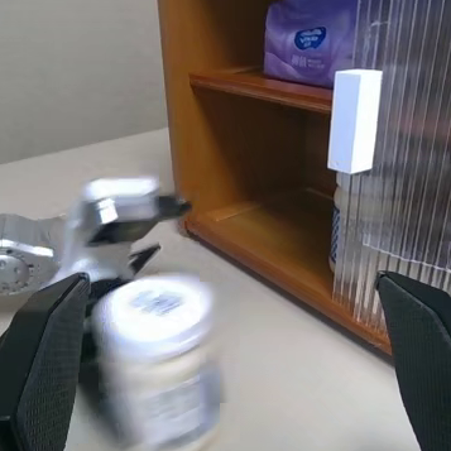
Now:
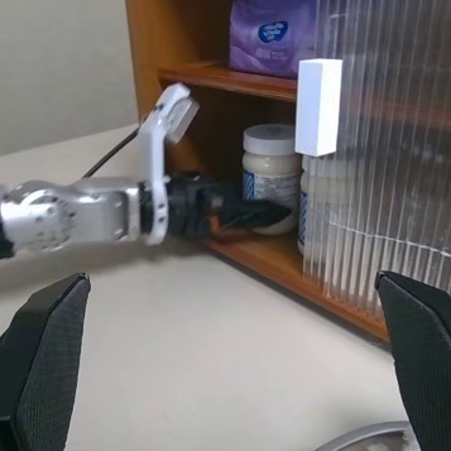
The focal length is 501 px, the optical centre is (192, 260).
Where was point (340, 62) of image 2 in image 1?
[380, 73]
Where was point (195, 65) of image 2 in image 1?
[228, 70]
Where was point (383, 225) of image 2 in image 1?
[421, 250]
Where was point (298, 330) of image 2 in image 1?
[325, 355]
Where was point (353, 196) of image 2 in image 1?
[389, 217]
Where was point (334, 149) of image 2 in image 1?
[370, 166]
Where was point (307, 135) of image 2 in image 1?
[341, 150]
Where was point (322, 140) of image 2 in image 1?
[358, 156]
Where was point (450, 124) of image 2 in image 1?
out of view
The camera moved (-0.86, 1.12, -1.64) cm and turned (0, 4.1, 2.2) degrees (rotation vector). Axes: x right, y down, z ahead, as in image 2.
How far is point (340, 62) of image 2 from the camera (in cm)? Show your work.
Match in image 1: (380, 73)
Lens distortion: small
With the camera's turn undone = (380, 73) rotated by (0, -4.1, -2.2) degrees = (333, 71)
Disparity in y = 71 − 62 = 9 px, too small to triangulate
Depth ≈ 29.5 cm
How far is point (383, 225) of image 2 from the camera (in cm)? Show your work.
Match in image 1: (421, 250)
Lens distortion: small
With the camera's turn undone = (421, 250) rotated by (0, -4.1, -2.2) degrees = (378, 242)
Disparity in y = 242 − 225 = 17 px
Pixels from centre = 242 − 260 = -18 px
Depth = (focal length × move down − pixels from centre × move ahead) ÷ disparity = (501 × 1.12 − (-18) × (-1.64)) ÷ 17 = (561.12 − 29.52) ÷ 17 = 531.6 ÷ 17 = 31.3 cm
